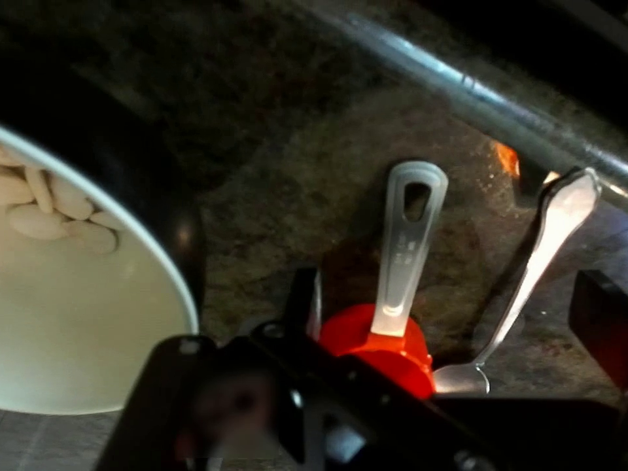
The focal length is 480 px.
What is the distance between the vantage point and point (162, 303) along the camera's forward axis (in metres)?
0.155

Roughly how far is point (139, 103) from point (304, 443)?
116 millimetres

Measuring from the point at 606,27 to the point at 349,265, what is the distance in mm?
210

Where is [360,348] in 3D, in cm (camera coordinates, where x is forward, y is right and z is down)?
(18.1, 1.8, 4.3)

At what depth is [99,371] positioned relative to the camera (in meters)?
0.159

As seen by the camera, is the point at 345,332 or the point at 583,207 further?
the point at 345,332

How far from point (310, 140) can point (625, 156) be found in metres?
0.111

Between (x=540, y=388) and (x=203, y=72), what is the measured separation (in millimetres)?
225

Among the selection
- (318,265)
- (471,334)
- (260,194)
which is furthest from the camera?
(471,334)

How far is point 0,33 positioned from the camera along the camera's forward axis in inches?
5.81

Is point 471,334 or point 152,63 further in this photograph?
point 471,334

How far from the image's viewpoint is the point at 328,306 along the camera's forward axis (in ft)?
0.712

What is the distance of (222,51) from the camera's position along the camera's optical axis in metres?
0.144

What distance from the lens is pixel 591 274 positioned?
0.474 ft

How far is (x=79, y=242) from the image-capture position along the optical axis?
17.7 centimetres

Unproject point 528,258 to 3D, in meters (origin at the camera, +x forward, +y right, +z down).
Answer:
(0.181, 0.083, 0.009)

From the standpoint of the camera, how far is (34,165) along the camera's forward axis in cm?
15.6
